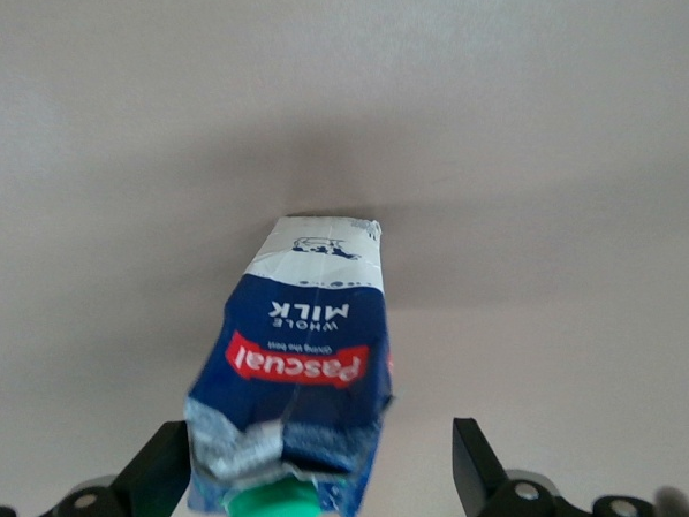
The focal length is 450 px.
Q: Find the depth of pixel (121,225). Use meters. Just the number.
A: 0.323
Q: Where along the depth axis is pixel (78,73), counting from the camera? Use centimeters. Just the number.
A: 28.5
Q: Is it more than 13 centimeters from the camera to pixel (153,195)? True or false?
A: true
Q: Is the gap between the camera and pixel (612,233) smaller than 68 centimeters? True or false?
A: true
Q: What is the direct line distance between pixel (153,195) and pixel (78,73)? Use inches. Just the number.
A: 3.4
